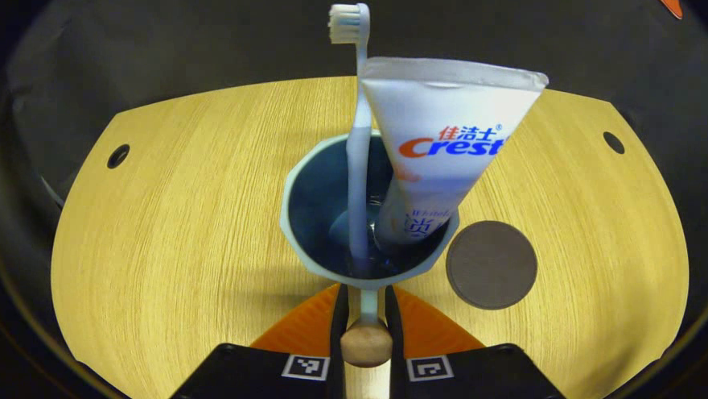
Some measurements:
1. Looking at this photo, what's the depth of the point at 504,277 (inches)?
The depth is 7.5 inches.
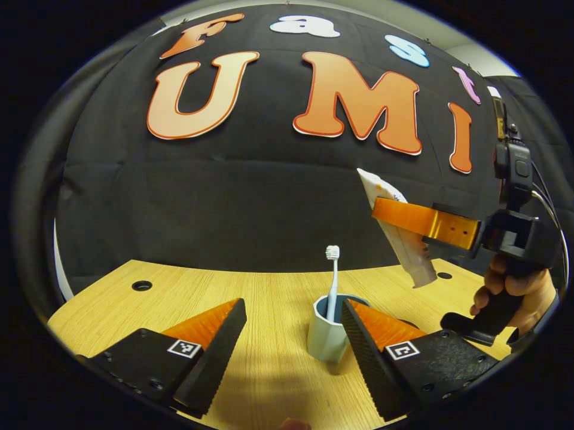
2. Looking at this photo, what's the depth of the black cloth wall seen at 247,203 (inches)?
The depth is 18.0 inches.
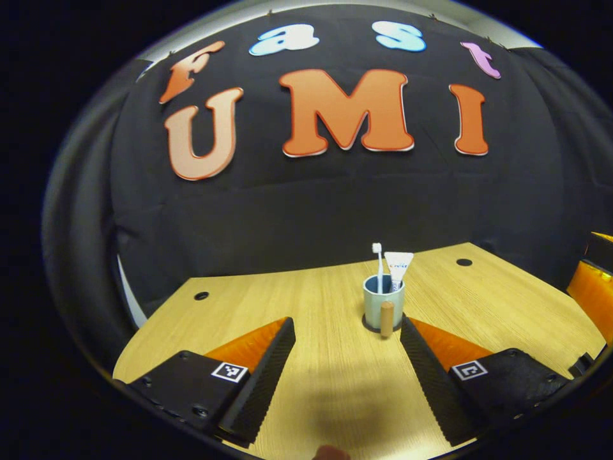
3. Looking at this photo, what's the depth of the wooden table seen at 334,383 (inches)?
The depth is 7.8 inches.
